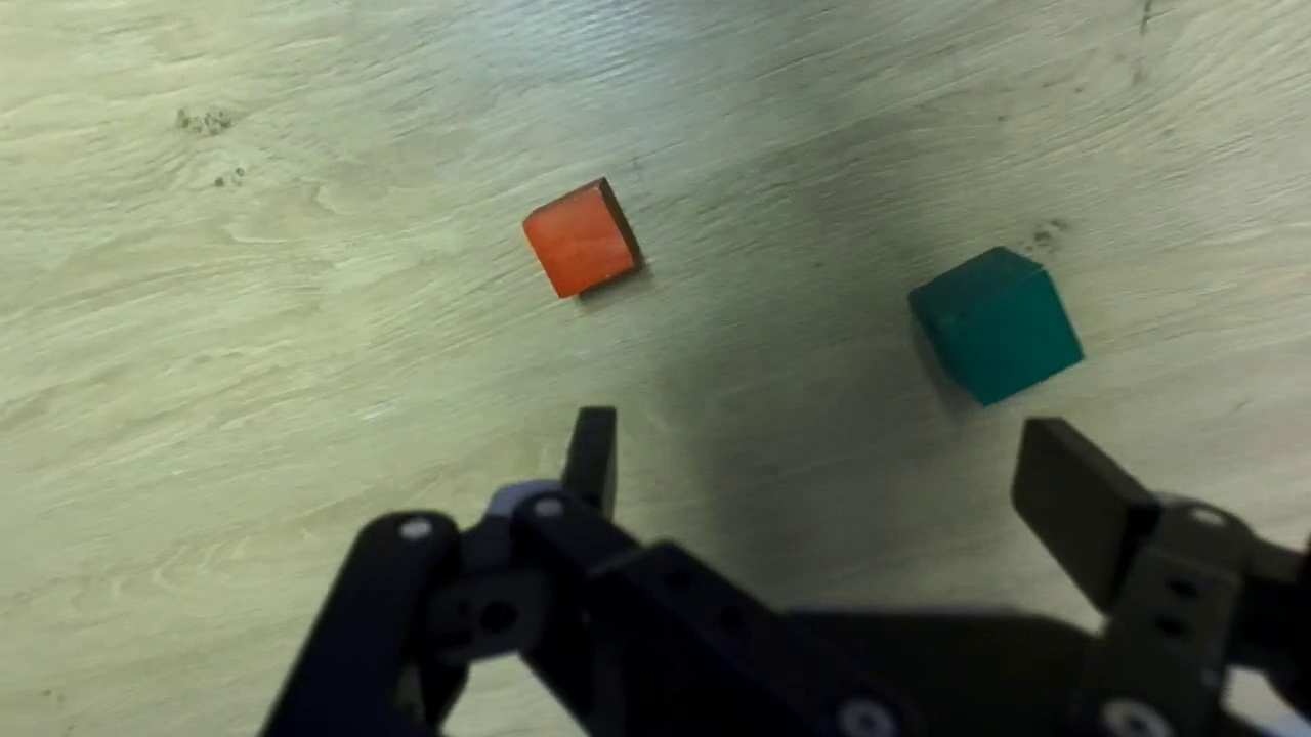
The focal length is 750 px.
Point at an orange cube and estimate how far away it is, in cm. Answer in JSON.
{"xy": [576, 228], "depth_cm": 33.3}
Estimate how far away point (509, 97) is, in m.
0.341
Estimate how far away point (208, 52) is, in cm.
33.5
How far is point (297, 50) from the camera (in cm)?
33.4
